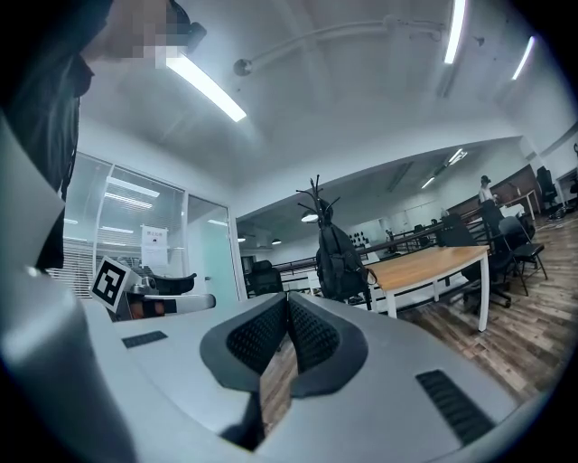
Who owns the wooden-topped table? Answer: Can't tell from a photo
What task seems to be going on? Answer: Moving a gripper around an office
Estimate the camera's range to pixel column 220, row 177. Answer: 2.47 metres
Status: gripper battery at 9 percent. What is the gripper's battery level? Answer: The gripper's battery is at 9 percent.
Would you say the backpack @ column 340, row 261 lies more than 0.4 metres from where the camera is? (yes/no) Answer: yes
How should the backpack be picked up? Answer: Grip it by its top handle or a strap and lift it gently off the coat rack.
